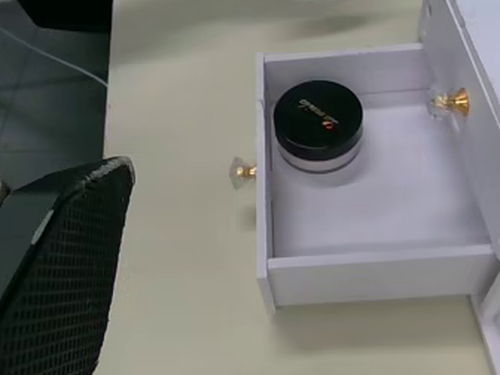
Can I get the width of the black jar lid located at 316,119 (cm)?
5.0 cm
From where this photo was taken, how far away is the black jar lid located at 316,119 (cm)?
33.8 cm
